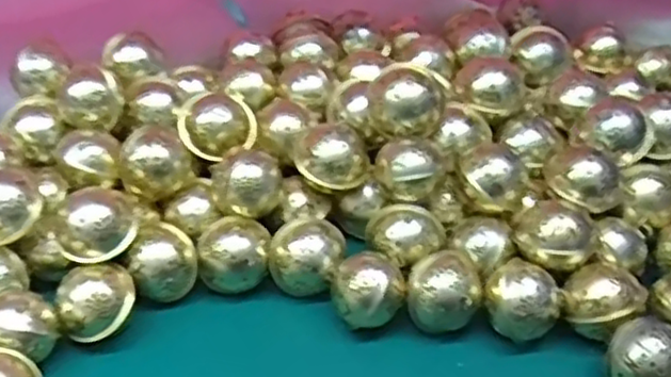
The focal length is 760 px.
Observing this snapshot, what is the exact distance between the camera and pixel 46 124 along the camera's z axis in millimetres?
688

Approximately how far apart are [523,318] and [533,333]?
0.017 meters

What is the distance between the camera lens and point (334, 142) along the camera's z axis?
62.9cm

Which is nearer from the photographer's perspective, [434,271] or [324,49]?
[434,271]

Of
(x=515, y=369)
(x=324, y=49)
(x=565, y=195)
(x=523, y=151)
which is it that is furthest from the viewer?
(x=324, y=49)

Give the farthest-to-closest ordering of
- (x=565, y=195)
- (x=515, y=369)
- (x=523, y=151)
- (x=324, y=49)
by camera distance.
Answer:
(x=324, y=49), (x=523, y=151), (x=565, y=195), (x=515, y=369)

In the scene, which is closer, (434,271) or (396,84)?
(434,271)

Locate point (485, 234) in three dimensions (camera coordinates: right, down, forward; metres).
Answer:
(0.121, 0.037, 0.619)

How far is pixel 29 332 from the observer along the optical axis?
53.2cm

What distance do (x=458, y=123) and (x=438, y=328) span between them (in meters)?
0.196

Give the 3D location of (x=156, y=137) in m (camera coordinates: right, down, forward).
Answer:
(-0.152, -0.043, 0.644)

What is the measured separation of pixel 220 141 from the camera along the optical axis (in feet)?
2.253

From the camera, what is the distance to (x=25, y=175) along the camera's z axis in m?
0.596

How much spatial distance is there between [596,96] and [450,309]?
30.2 cm

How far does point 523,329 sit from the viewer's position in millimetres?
568

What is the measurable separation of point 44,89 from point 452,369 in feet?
1.476

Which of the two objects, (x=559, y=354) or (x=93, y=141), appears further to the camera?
(x=93, y=141)

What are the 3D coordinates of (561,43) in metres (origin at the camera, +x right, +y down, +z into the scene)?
(0.247, -0.159, 0.853)

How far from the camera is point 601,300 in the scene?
56.4 cm

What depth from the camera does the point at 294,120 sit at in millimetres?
676

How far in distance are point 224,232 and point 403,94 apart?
19.0 cm

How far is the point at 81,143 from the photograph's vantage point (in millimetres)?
644

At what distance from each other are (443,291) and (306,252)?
11.1 centimetres
